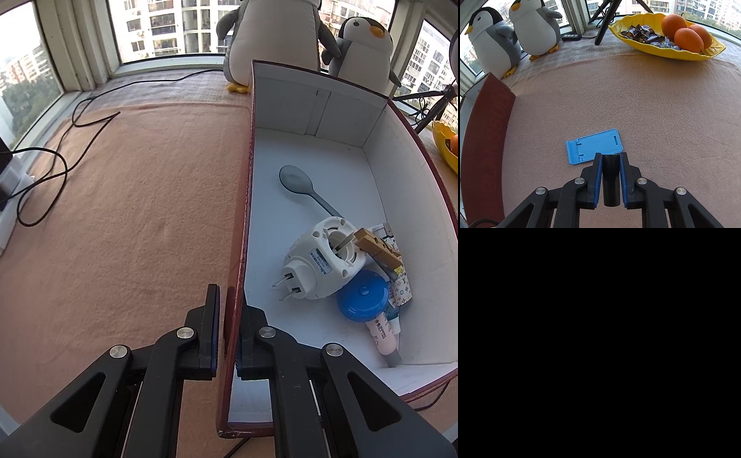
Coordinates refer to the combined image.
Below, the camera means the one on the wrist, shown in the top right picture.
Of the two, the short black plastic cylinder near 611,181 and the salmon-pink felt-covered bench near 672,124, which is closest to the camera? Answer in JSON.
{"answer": "short black plastic cylinder"}

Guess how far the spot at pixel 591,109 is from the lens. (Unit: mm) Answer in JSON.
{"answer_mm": 209}

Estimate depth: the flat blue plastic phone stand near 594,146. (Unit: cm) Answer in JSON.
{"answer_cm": 17.5}

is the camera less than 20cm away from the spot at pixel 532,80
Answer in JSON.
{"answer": false}

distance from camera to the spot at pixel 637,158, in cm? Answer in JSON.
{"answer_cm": 16.0}

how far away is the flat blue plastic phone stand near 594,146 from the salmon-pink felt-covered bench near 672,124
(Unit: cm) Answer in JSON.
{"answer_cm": 12.1}

